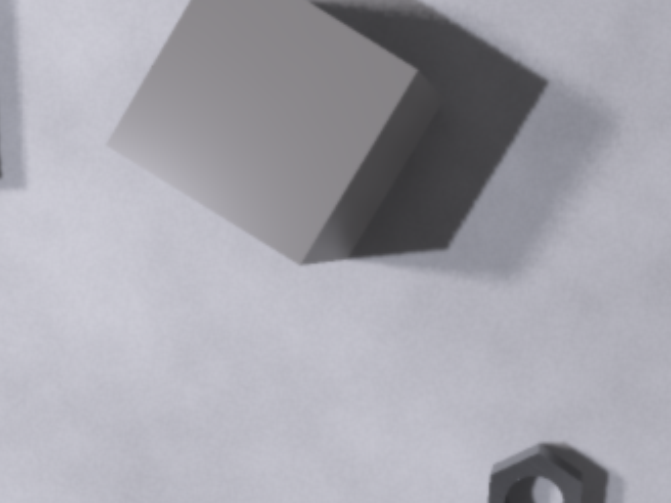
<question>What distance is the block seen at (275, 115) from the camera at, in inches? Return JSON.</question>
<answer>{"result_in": 7.5}</answer>
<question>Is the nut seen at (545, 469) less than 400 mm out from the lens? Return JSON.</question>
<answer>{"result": true}</answer>
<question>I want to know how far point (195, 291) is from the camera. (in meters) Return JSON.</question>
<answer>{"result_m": 0.236}</answer>
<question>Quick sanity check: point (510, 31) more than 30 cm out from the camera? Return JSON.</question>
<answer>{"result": false}</answer>
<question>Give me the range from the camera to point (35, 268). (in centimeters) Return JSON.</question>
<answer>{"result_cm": 24.4}</answer>
